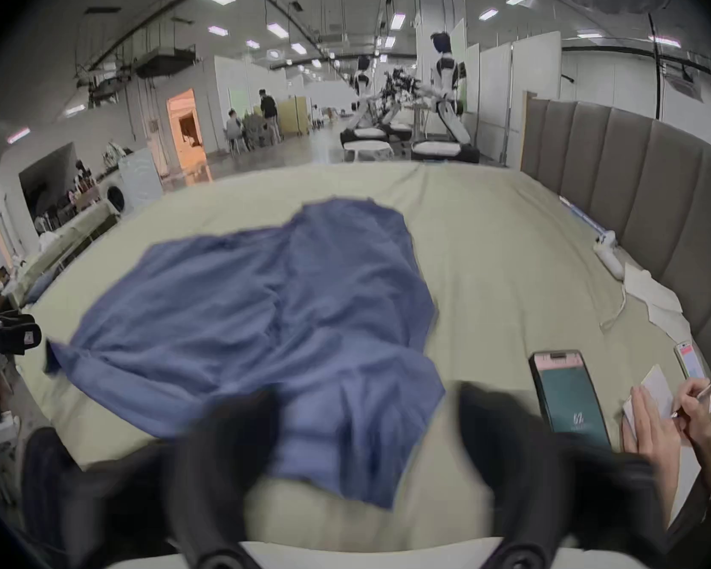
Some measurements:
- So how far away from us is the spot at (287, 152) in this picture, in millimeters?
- 4527 mm
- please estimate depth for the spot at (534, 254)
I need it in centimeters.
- 35.4 cm
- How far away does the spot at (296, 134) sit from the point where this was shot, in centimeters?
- 662.0 cm
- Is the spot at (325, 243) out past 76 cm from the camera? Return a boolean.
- false
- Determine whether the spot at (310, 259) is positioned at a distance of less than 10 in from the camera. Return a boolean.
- false
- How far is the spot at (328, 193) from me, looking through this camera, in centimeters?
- 62.4 cm
